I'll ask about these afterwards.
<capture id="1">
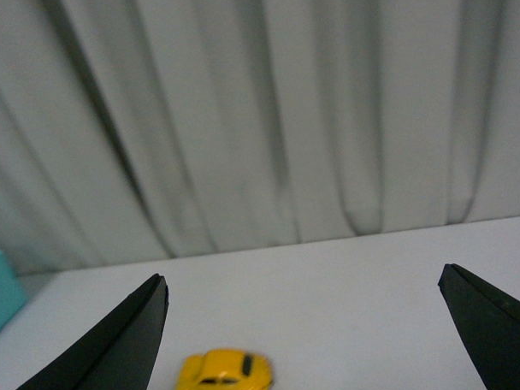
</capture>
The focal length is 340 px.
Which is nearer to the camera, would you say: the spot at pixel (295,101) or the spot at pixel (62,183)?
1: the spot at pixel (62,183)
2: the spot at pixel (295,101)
2

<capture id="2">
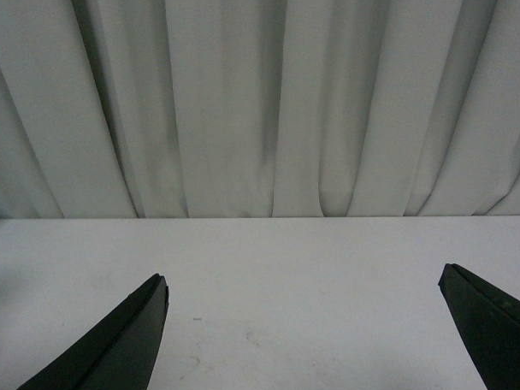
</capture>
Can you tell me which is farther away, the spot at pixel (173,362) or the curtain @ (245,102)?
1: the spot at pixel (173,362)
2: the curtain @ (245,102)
2

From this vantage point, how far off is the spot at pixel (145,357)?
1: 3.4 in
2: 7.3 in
1

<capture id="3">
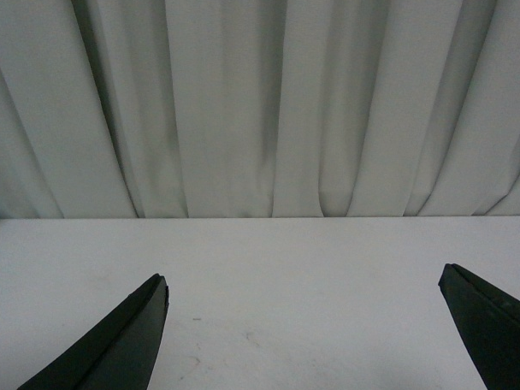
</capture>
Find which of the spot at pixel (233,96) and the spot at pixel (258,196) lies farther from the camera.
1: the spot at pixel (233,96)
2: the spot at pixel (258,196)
2

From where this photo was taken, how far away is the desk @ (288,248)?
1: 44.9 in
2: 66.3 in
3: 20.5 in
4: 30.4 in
3

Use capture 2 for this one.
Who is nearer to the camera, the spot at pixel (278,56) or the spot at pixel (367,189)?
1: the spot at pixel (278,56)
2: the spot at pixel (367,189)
1

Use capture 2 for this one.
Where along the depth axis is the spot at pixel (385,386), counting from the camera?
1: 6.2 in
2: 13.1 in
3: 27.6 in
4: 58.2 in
2

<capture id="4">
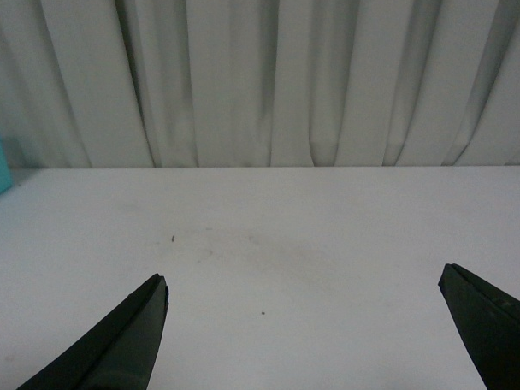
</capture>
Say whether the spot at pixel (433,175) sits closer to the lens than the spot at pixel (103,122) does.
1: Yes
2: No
2

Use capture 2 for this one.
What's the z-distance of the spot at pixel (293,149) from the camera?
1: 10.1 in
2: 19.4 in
2

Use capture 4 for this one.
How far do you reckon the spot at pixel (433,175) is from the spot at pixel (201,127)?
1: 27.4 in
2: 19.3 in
2

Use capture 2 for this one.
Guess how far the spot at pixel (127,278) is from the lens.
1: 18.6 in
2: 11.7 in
1

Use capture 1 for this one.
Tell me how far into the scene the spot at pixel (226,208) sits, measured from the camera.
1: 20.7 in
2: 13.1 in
1

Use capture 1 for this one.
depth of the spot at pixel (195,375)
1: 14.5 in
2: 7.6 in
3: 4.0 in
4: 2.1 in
1

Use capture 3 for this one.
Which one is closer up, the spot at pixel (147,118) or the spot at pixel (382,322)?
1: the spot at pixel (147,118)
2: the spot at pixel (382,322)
2

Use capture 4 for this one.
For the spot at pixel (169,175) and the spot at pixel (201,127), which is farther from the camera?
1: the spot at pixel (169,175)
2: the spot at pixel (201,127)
1

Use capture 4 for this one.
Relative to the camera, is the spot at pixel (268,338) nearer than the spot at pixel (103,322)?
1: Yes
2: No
2

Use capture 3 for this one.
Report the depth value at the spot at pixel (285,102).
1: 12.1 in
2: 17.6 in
2

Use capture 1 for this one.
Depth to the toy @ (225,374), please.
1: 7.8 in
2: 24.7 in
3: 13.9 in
3

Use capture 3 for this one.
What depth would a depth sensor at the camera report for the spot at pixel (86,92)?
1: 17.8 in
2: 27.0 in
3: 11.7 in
1

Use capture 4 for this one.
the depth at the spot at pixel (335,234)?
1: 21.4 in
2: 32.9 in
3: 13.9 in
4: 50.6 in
1

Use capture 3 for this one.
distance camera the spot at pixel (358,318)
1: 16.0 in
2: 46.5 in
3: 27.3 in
1

